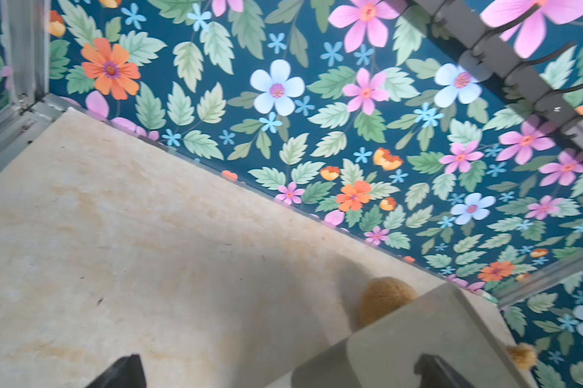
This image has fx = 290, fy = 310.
Compared with the jaws, is the brown plush toy at pixel [389, 293] on the left or the right?
Right
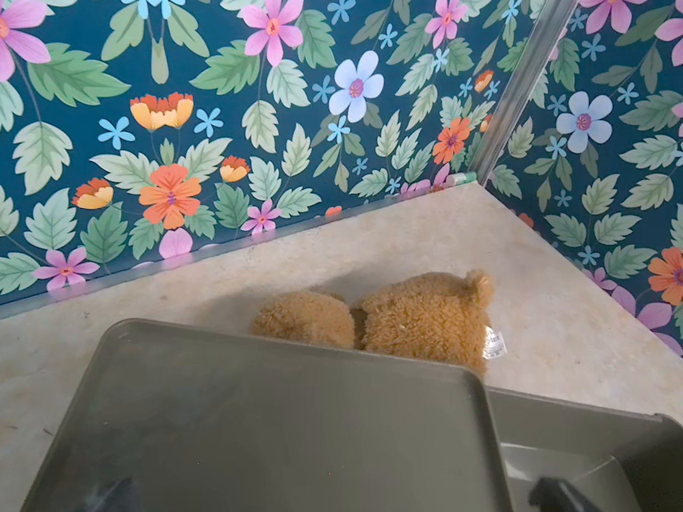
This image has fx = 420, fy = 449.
Compared with the jaws, is the brown teddy bear at pixel [423, 319] on the left or the right?
Right
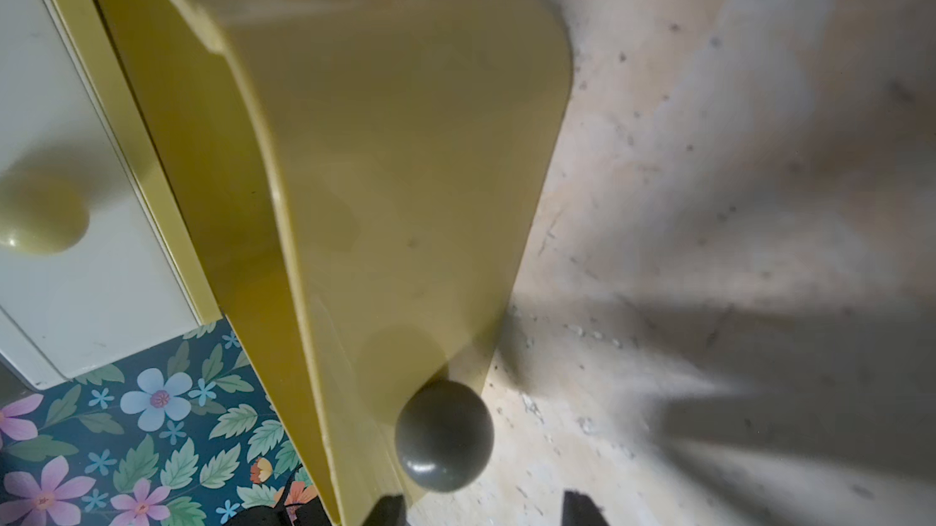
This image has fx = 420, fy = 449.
Compared with the jaws, is the yellow knob at pixel [33, 215] on the left or the right?
Left
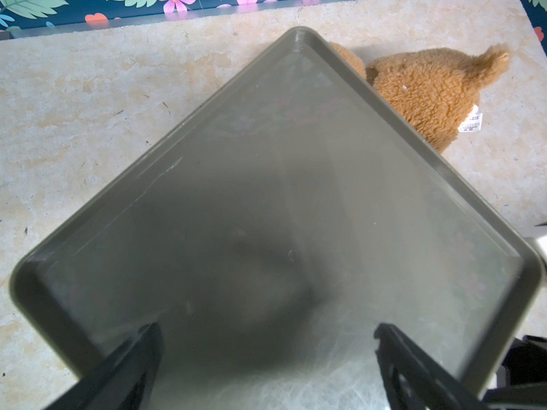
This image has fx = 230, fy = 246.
Compared with the jaws, is the brown plush toy at pixel [430, 83] on the left or the right?
Right
